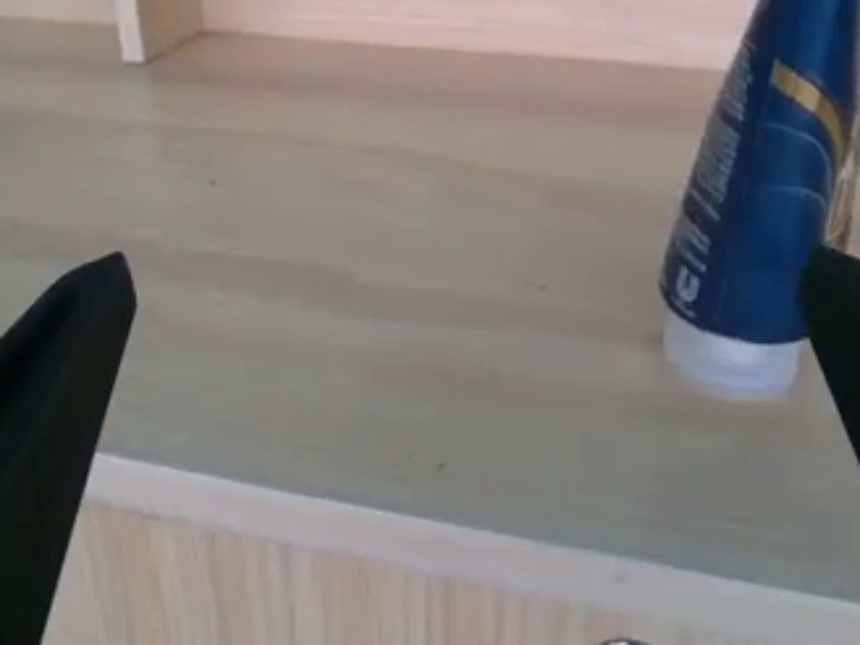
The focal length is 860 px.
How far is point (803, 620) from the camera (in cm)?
22.3
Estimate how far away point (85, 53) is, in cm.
66.1
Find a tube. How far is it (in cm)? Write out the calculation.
Pixel: (769, 192)
Edges: (723, 93), (857, 138)
Apparent span = sqrt((857 - 723)^2 + (138 - 93)^2) = 141 px
Actual span ≈ 3.8 cm
Distance = focal length * actual span / apparent span = 860 * 3.8 / 141 = 23.2 cm
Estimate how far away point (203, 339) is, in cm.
32.5
